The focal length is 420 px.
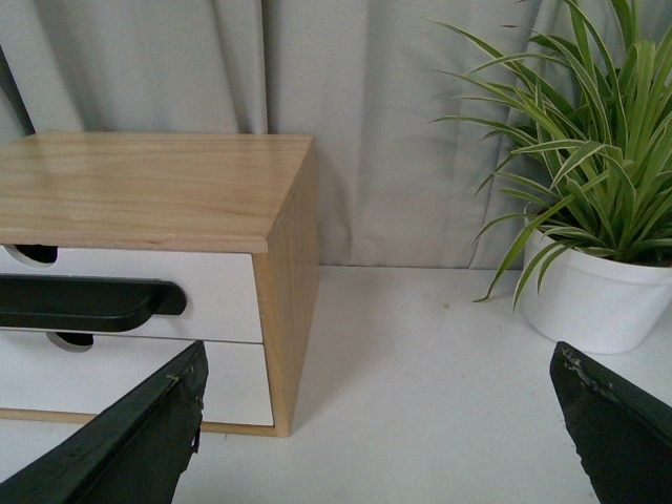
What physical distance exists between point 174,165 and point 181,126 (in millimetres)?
141

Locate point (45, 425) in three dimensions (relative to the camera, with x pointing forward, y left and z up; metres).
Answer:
(0.400, 0.281, -0.163)

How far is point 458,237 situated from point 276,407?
373mm

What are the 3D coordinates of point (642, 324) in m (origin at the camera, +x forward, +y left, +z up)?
(0.456, -0.337, -0.075)

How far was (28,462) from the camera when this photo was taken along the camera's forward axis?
0.37 metres

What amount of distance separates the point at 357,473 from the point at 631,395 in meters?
0.33

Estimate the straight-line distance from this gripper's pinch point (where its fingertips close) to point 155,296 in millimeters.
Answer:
241

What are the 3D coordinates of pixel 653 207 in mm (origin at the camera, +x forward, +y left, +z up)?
(415, -318, 50)

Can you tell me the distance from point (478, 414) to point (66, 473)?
0.42 meters

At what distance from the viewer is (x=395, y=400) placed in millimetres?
433

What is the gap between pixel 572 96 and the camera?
1.540 feet

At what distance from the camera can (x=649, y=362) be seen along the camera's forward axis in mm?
472

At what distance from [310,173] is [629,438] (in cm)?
43.5

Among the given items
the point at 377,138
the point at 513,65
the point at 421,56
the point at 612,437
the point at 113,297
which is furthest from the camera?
the point at 377,138

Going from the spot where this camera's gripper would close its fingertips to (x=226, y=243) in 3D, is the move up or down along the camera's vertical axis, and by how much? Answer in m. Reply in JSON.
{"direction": "up", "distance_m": 0.032}

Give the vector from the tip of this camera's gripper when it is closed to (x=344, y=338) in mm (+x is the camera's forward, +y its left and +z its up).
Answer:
(414, -3, -78)

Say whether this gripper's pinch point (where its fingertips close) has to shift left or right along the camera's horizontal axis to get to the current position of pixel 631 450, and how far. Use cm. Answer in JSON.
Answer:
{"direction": "right", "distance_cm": 4.5}

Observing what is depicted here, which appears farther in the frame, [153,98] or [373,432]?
[153,98]

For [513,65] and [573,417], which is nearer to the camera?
[573,417]

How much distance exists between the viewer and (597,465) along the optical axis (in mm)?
84

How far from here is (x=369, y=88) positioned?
0.50 m

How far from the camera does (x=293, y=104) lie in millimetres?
509

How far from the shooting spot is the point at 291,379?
15.16 inches

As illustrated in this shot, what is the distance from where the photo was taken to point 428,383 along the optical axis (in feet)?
1.49

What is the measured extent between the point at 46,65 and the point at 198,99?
0.18 m

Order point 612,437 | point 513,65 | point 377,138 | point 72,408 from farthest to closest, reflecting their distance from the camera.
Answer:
point 377,138, point 513,65, point 72,408, point 612,437

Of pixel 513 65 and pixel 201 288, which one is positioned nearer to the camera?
pixel 201 288
